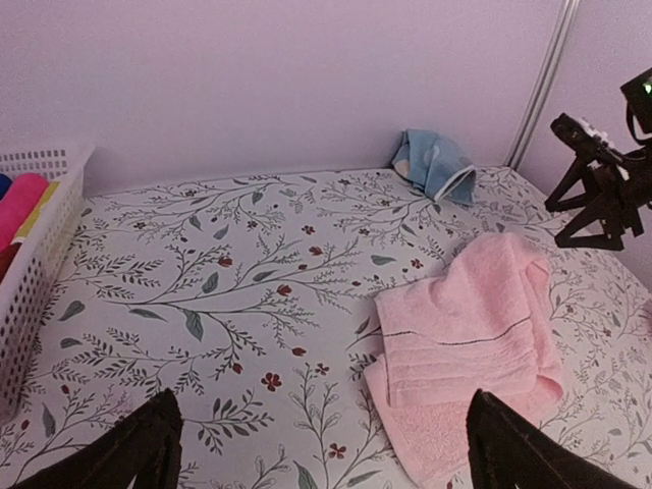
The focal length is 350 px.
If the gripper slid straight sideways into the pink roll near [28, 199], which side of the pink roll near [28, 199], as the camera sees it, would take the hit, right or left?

right

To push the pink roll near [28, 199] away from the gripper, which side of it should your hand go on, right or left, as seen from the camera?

right

